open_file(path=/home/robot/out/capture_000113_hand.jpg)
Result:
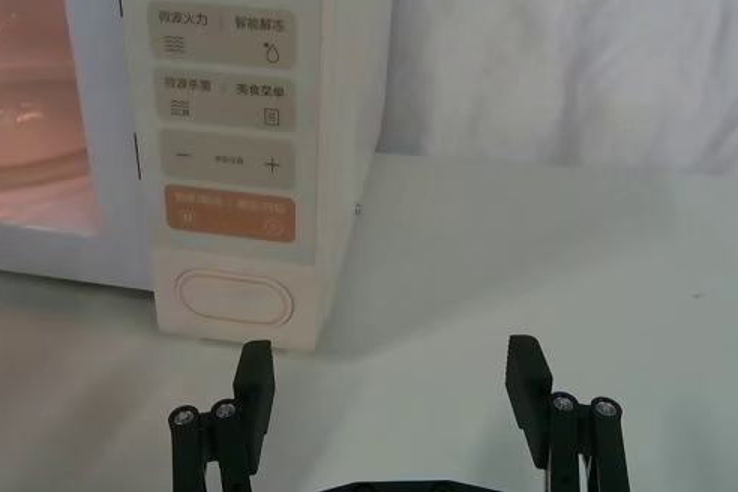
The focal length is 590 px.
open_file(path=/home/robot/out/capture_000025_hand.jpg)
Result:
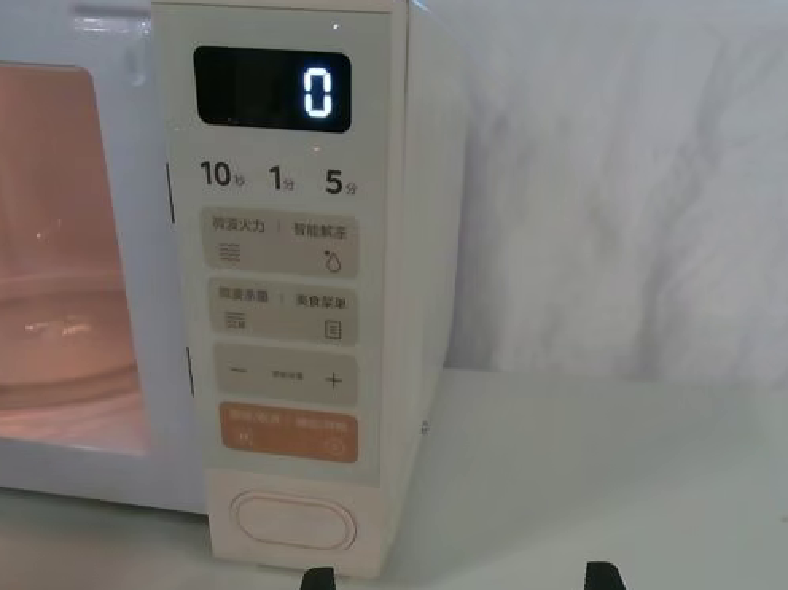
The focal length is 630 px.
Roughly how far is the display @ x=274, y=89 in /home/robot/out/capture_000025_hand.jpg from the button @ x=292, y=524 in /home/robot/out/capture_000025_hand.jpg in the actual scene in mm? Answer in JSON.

{"value_mm": 177}

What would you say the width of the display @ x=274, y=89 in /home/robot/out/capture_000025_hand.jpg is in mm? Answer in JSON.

{"value_mm": 24}

